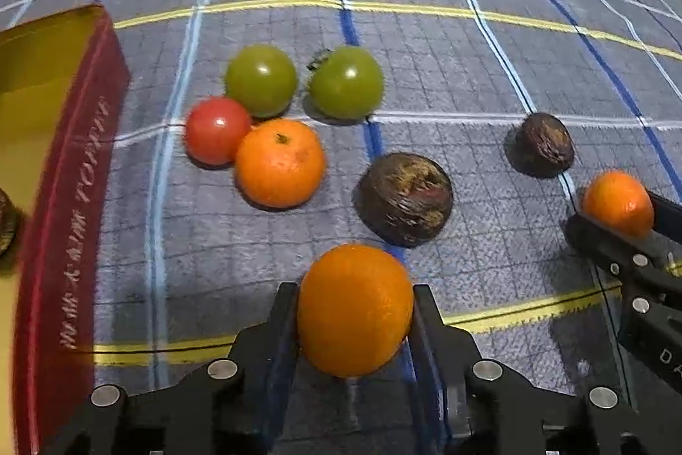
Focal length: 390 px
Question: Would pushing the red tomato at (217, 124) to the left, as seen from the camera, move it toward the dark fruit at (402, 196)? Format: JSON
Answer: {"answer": "no"}

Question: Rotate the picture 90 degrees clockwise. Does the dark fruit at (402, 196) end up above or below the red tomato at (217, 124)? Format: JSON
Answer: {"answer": "below"}

